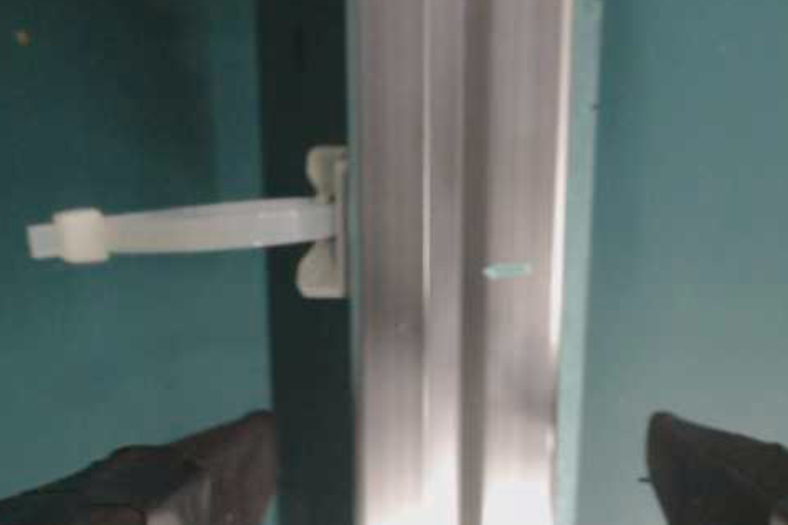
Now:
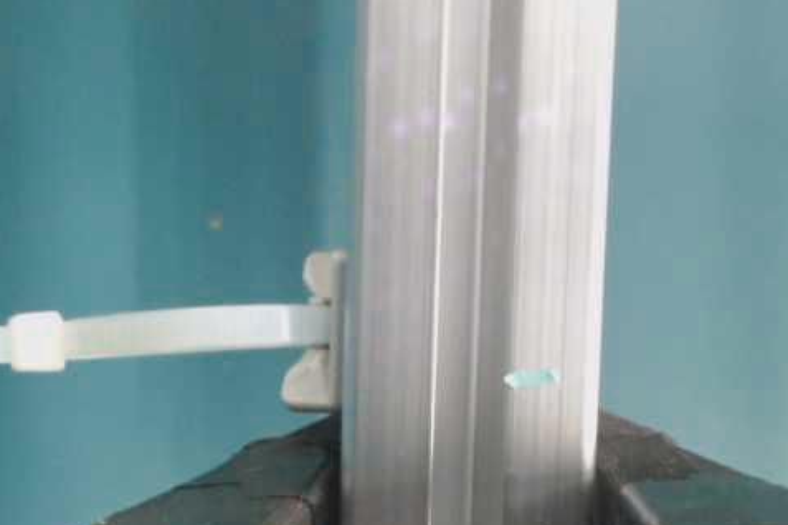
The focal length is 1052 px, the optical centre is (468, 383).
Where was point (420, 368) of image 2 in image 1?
moved
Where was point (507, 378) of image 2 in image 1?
moved
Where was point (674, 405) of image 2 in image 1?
[728, 411]
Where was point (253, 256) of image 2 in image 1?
[92, 196]
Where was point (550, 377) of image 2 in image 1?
moved
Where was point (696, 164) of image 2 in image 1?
[774, 46]
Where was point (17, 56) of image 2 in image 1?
out of view
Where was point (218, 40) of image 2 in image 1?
out of view
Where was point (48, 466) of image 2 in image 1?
out of view
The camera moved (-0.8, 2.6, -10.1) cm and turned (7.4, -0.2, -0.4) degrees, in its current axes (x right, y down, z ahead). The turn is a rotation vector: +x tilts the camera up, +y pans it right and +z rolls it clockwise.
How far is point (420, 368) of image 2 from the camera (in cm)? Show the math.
Match in image 1: it moved, so can't triangulate
Depth: about 11.3 cm
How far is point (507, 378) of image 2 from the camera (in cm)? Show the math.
Match in image 1: it moved, so can't triangulate
Depth: about 11.4 cm
